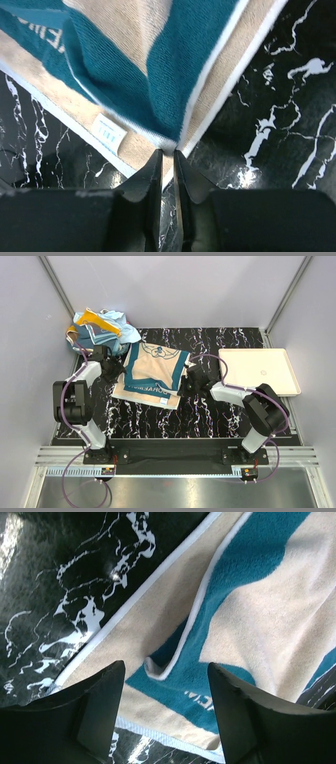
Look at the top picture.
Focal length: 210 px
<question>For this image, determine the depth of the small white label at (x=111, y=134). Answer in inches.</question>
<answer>7.8</answer>
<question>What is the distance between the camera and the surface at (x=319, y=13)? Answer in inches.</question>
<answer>4.8</answer>
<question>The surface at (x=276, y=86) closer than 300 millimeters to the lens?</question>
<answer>yep</answer>
